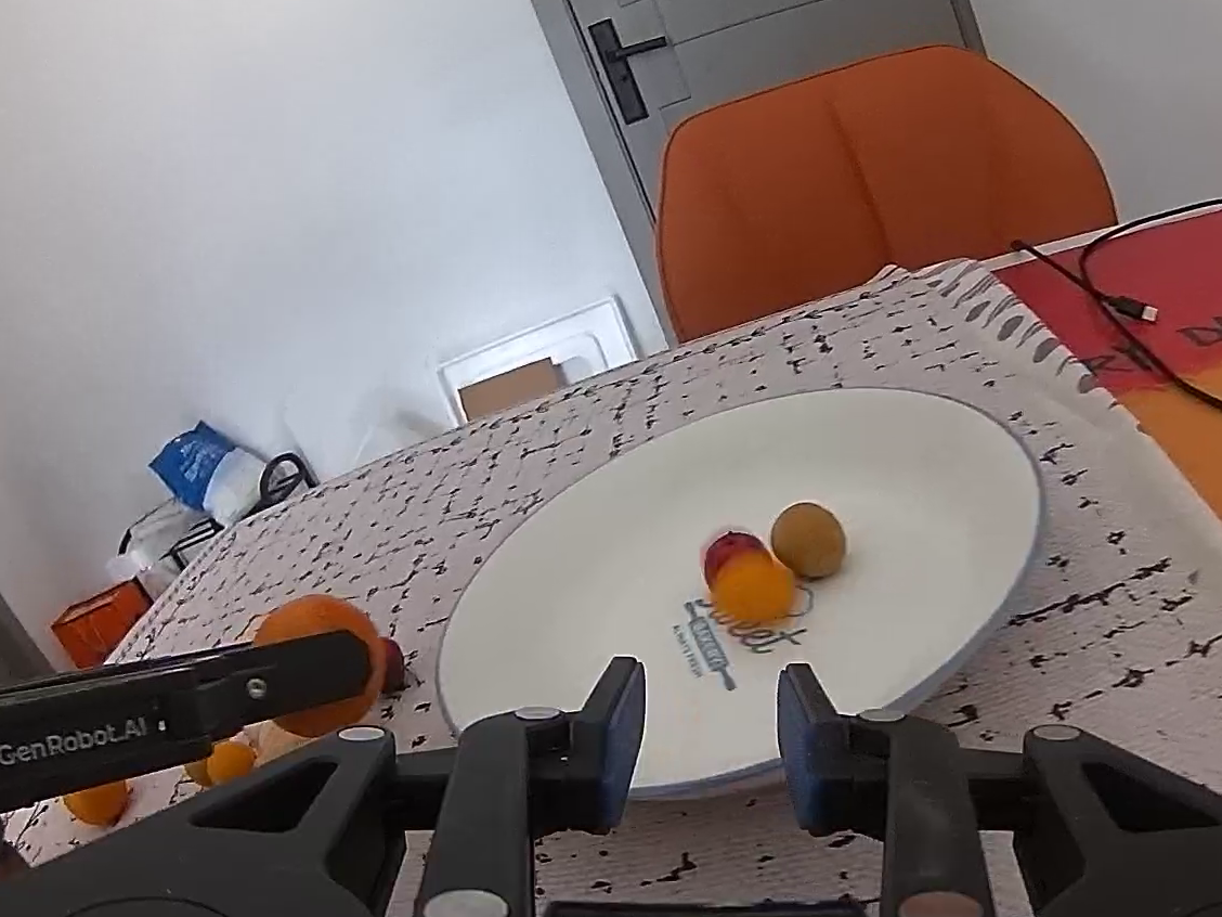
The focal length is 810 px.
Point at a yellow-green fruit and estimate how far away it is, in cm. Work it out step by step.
Pixel: (805, 539)
Edge pixels: (782, 513), (839, 569)
Apparent size = sqrt((839 - 782)^2 + (569 - 513)^2) = 80 px
Real size: about 2.8 cm
Distance = focal length * real size / apparent size = 810 * 2.8 / 80 = 28.4 cm
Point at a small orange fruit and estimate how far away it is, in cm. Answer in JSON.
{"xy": [95, 809], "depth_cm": 28.8}
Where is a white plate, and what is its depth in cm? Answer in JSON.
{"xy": [932, 490], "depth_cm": 27.7}
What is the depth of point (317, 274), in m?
1.730
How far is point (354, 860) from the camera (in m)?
0.069
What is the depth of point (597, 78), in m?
1.548
